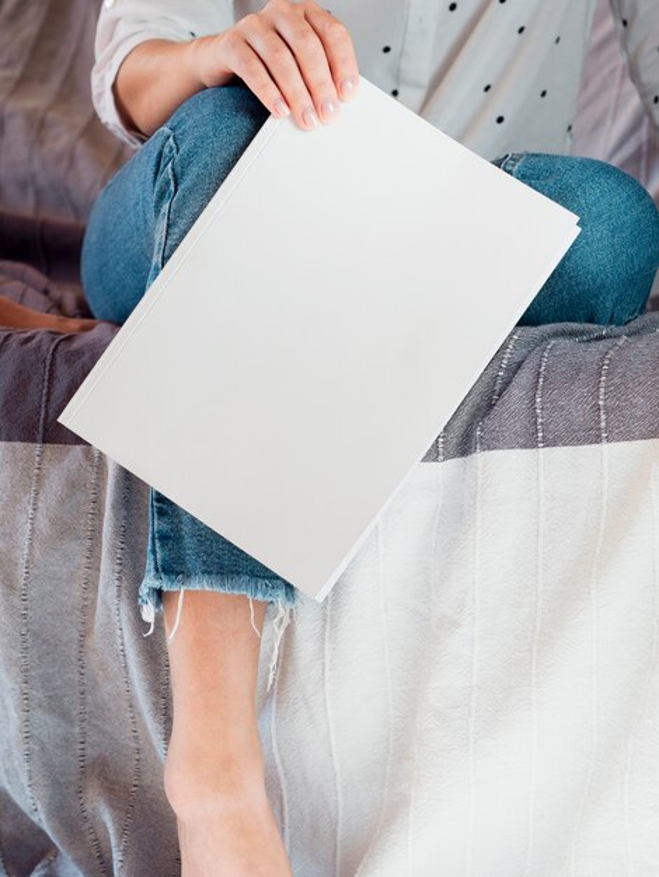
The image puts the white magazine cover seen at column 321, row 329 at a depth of 969 mm.
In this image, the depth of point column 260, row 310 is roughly 973 mm.
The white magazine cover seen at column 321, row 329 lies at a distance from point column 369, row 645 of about 212 mm.
